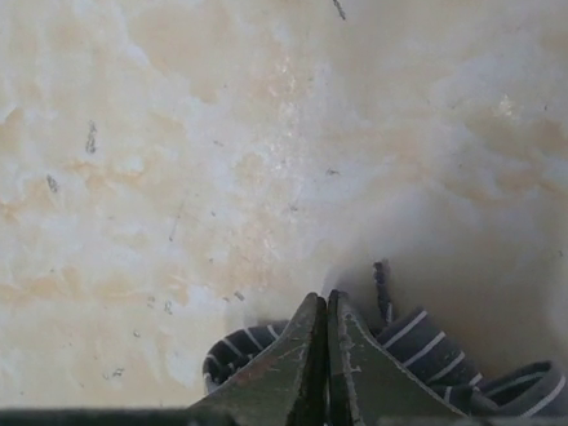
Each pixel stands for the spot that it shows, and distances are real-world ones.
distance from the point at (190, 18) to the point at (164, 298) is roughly 0.09 m
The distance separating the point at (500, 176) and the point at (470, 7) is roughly 0.04 m.
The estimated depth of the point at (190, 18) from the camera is 0.15 m.
